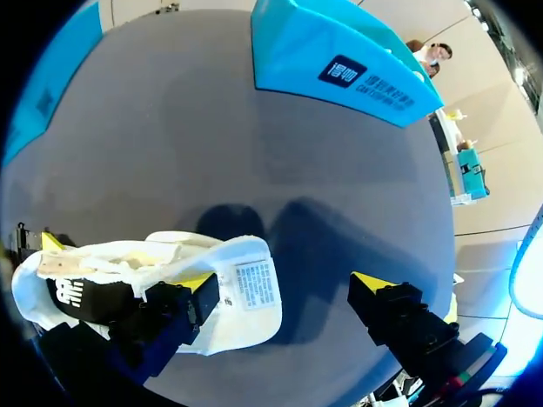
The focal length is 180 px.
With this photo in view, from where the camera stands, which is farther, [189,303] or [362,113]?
[362,113]

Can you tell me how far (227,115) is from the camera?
8.14 inches

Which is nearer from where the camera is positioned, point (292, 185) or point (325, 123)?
point (292, 185)

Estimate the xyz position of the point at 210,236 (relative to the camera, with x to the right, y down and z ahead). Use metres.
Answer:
(-0.064, 0.033, 0.180)

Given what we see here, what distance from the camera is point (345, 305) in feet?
0.702

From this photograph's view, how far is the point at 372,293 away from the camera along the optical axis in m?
0.073

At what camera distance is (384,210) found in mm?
264

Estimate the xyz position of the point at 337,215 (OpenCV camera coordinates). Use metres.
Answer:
(0.087, 0.015, 0.231)

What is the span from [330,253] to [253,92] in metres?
0.242

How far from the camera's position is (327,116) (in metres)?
0.258

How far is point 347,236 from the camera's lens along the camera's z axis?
0.232m

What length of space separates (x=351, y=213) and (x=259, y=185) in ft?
0.443

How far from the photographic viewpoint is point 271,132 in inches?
8.70

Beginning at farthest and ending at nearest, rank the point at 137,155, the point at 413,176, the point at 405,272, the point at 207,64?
the point at 413,176 > the point at 405,272 > the point at 207,64 > the point at 137,155

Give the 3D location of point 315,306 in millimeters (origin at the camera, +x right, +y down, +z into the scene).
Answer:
(54, 130, 201)

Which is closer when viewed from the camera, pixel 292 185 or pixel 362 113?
pixel 292 185

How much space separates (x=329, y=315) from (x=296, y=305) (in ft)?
0.184

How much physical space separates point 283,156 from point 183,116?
0.452ft

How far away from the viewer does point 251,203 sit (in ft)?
0.653

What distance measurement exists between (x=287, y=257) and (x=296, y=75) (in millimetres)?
236

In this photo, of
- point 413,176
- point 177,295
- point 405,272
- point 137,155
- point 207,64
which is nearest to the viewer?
point 177,295

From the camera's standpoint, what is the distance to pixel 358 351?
0.682ft

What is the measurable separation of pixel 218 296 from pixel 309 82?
0.896ft
